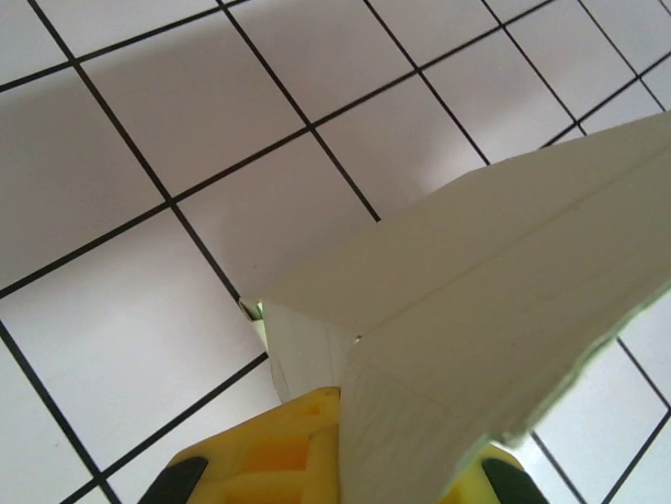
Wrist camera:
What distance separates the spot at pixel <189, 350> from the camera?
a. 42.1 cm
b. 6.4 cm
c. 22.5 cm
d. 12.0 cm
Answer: c
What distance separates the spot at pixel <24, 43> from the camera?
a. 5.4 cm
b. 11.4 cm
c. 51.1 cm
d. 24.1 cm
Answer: d
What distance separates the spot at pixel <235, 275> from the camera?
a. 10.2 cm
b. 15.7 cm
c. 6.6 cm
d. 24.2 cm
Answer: d
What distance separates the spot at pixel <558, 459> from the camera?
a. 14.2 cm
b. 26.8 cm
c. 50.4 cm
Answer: b
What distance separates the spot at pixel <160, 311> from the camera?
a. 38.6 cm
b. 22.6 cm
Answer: b
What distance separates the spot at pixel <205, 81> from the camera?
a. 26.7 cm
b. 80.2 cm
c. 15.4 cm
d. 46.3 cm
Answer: a
